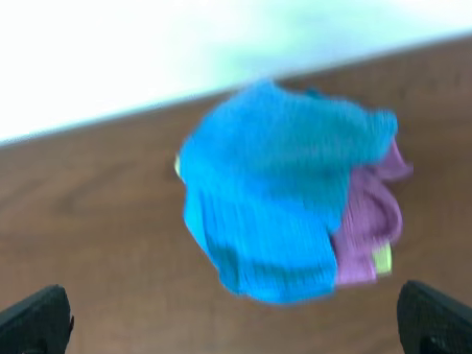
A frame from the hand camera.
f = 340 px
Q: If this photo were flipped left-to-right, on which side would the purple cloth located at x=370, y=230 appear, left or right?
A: left
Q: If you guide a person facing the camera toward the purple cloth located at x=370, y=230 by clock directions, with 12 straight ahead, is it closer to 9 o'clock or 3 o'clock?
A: 9 o'clock
